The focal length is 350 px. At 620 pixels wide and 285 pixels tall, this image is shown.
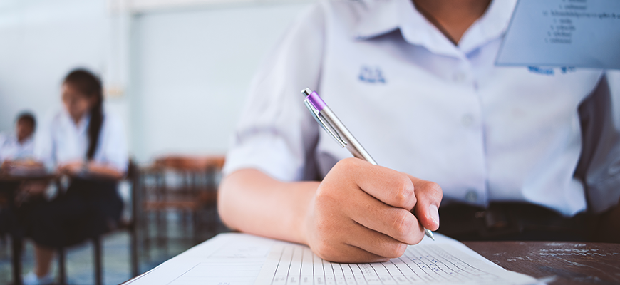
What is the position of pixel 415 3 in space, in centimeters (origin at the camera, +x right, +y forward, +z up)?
(18, 60, 24)

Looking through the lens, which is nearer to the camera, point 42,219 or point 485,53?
point 485,53

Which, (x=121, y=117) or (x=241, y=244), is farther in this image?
(x=121, y=117)

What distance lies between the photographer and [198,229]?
9.81ft

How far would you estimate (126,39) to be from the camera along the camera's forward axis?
13.0ft

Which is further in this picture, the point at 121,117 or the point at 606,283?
the point at 121,117

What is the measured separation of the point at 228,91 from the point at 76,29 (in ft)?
6.14

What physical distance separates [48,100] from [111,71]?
0.85m

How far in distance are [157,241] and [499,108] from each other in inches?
116

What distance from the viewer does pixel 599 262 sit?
0.28m

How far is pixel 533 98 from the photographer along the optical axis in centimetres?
51

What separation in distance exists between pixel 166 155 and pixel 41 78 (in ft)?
5.60

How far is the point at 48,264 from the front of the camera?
6.33ft

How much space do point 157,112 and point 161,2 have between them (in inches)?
47.9

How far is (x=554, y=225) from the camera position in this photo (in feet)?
1.61

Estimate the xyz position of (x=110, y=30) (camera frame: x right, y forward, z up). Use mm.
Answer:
(-2226, 3967, 1255)

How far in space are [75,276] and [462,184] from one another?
2.20m

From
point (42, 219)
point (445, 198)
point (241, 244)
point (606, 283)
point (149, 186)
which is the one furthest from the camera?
point (149, 186)

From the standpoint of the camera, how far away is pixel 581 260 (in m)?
0.29

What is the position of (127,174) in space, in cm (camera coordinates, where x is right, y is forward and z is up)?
(-94, 183, -17)

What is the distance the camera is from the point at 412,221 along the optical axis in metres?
0.28

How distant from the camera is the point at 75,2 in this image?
4.02m

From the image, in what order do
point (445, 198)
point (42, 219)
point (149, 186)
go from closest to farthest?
point (445, 198)
point (42, 219)
point (149, 186)
